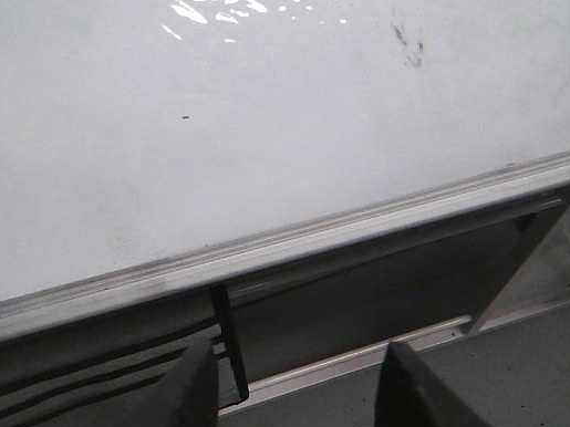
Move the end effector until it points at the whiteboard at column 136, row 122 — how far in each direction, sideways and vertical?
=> The offset is 7.1 centimeters to the left and 2.9 centimeters up.
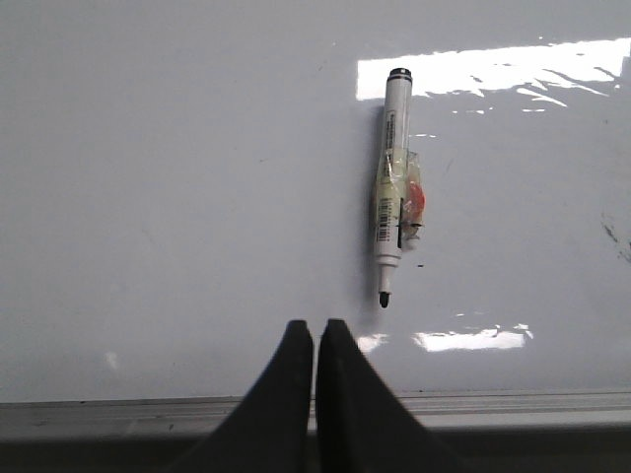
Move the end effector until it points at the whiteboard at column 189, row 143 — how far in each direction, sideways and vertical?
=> The offset is 7.3 centimeters to the left and 1.1 centimeters up.
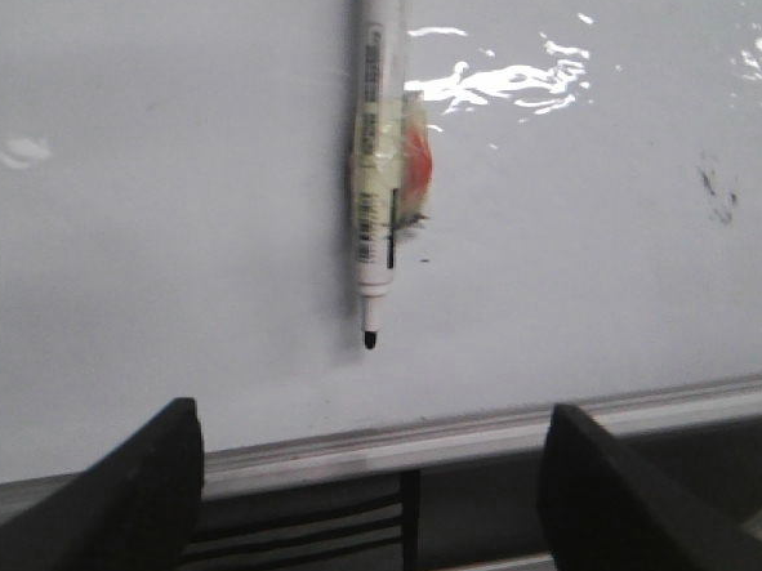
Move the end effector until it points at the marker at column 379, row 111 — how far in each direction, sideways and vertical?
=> The offset is 0.4 centimeters to the right and 4.7 centimeters up.
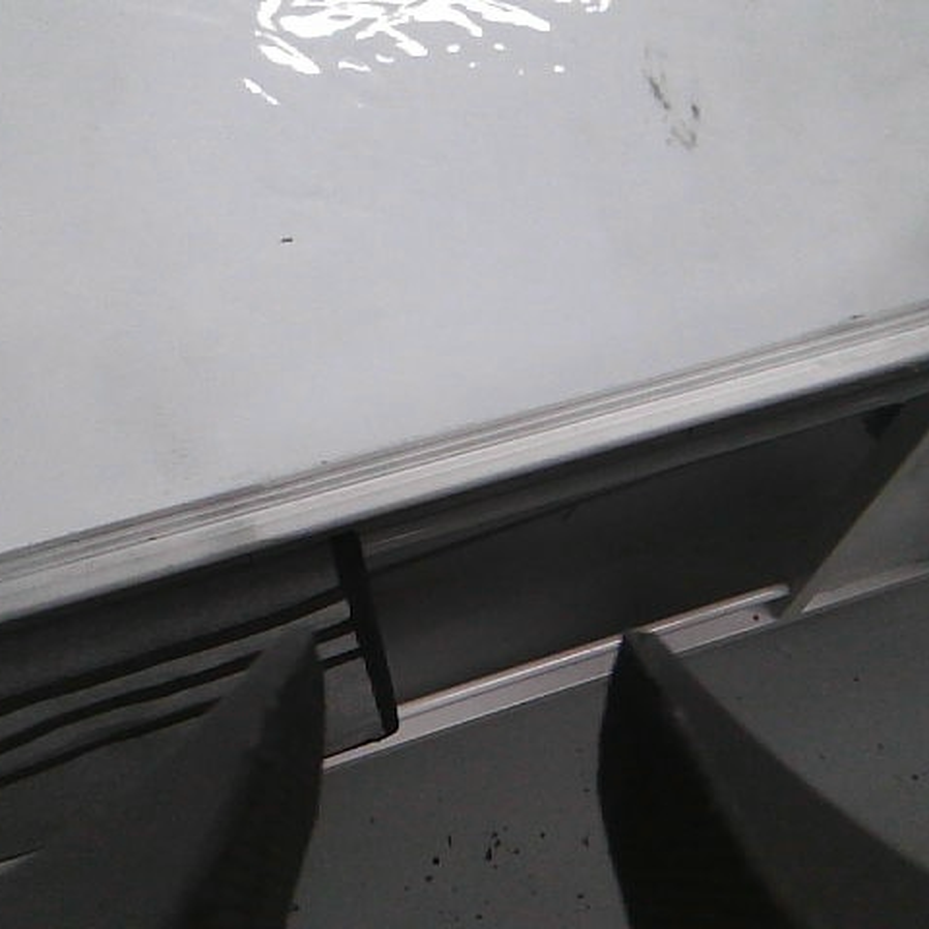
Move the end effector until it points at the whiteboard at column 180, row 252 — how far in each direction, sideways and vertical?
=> The offset is 7.1 centimeters to the left and 2.7 centimeters up.
